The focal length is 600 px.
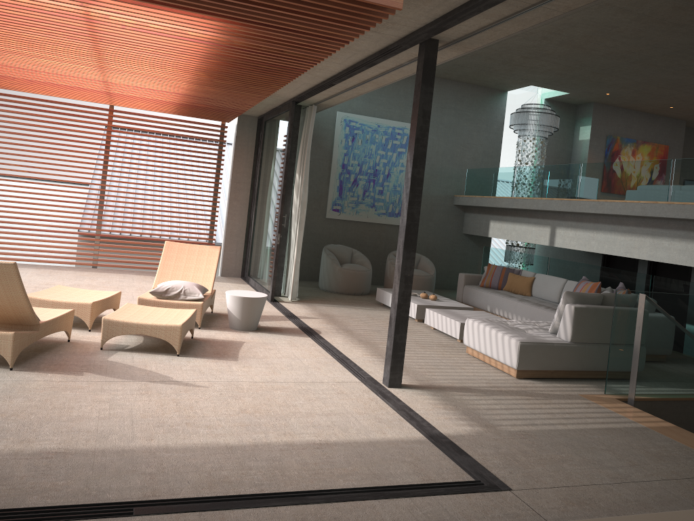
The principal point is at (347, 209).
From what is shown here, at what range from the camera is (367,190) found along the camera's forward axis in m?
11.7

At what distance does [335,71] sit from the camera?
6647 mm

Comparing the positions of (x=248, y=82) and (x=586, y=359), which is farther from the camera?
(x=248, y=82)

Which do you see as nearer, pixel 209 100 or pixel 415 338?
pixel 415 338

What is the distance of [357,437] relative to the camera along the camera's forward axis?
3.90 m

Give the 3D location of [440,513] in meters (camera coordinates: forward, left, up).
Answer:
(2.98, -0.47, -1.51)

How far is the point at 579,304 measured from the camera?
19.9ft

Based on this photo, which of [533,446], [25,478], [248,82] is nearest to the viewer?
[25,478]

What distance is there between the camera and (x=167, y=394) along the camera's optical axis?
14.2ft

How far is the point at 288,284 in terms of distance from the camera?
917 cm

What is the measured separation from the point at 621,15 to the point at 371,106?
5.07m

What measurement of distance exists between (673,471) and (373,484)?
80.8 inches

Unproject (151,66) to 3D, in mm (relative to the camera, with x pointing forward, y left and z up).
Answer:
(6491, 2119, 1560)

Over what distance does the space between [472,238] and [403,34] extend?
816 centimetres

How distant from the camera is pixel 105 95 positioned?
9.02m

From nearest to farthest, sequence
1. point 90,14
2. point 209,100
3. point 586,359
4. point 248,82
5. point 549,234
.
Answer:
point 90,14 → point 586,359 → point 248,82 → point 209,100 → point 549,234

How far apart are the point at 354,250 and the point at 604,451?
280 inches

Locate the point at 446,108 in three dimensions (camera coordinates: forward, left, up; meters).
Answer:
(12.28, -2.04, 2.09)

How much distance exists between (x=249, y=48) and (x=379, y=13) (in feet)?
5.49

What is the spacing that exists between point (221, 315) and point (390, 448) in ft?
13.2

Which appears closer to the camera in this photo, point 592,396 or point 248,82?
point 592,396

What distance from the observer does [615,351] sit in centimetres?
558

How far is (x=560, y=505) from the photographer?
3.21 meters
